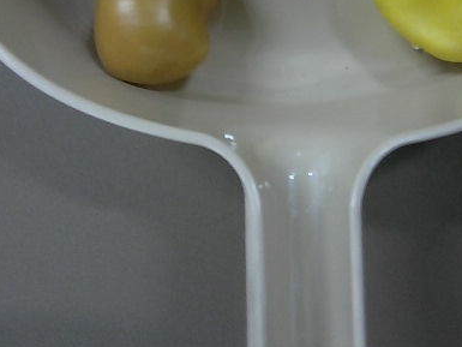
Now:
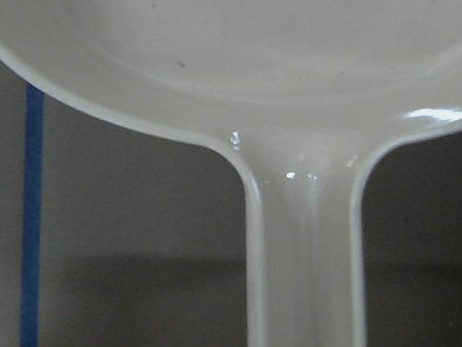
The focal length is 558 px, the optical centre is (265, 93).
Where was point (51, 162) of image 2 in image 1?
out of view
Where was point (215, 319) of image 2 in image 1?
out of view
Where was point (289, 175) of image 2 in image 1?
moved
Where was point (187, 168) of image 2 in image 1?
out of view
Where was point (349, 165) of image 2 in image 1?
moved
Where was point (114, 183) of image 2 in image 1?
out of view
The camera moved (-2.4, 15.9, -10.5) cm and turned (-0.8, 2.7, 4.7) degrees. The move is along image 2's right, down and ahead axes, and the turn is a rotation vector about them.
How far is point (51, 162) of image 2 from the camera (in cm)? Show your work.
In image 1: out of view, so can't triangulate
Depth by eye: about 31.6 cm
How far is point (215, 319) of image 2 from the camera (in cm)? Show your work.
In image 1: out of view, so can't triangulate
Depth by eye: about 31.8 cm
